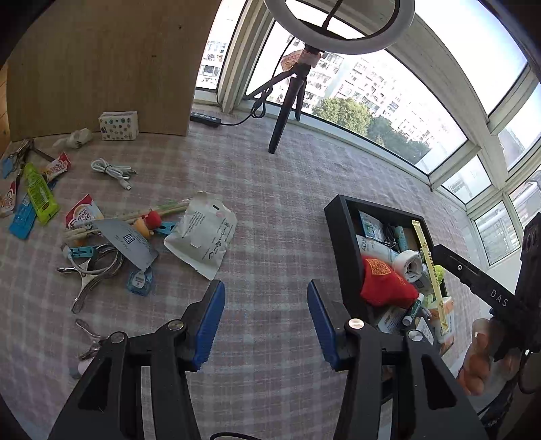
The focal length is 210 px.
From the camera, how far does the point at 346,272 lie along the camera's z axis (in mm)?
297

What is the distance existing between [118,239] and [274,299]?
0.200 meters

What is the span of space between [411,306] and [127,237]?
39.8cm

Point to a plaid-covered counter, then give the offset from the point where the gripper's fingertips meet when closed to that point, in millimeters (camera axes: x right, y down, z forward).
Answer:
(271, 203), offset (6, -77, 201)

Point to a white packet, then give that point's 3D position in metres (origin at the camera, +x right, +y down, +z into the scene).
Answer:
(203,234), at (-0.076, 0.005, 0.240)

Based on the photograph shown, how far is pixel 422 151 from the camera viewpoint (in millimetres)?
590

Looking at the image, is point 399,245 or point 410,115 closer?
point 399,245

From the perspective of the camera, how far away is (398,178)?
1.890 feet

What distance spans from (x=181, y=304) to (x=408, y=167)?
2.739 ft

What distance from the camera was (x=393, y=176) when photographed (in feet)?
1.865

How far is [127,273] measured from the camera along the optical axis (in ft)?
0.681

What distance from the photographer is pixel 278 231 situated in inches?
12.27

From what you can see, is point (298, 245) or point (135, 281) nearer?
point (135, 281)

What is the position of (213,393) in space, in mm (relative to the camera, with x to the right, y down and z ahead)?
(-61, 187, 177)

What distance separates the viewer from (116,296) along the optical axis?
190 mm

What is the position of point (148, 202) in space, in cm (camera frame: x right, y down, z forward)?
(-16.7, -3.8, 25.8)

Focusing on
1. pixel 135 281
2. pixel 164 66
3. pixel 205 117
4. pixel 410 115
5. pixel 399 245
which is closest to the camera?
pixel 135 281

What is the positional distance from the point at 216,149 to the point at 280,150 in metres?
0.134

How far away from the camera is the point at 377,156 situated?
575 mm
